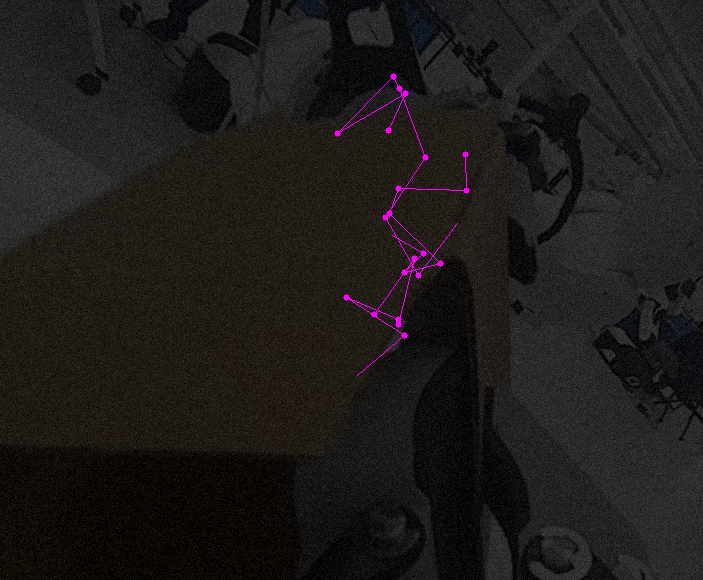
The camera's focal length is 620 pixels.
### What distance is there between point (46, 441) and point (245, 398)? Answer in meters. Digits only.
0.023

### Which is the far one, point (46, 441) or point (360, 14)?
point (360, 14)

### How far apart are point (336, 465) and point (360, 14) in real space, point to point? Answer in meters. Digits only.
0.226

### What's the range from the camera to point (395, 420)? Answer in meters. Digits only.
0.103

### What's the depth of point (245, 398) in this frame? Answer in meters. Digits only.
0.070

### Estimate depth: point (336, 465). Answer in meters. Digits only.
0.100

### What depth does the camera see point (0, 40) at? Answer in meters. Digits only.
2.074

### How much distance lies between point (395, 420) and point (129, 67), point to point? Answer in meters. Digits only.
2.736

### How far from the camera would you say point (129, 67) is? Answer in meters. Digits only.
2.578

